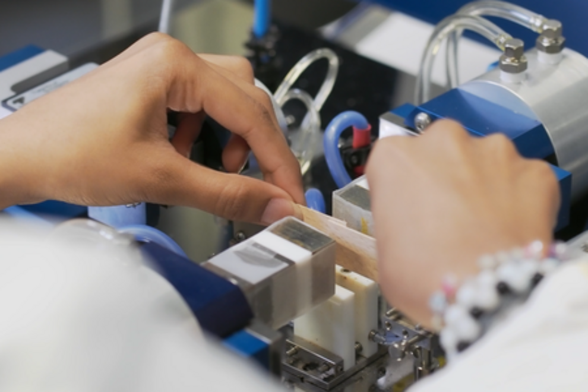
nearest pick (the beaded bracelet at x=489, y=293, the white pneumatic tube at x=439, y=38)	the beaded bracelet
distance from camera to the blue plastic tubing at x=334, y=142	754 mm
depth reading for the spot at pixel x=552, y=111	707 mm
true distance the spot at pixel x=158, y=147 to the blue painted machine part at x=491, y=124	182 mm
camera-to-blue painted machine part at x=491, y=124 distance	695 mm
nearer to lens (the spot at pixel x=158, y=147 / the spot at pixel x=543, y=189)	the spot at pixel x=543, y=189
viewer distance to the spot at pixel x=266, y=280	589 mm
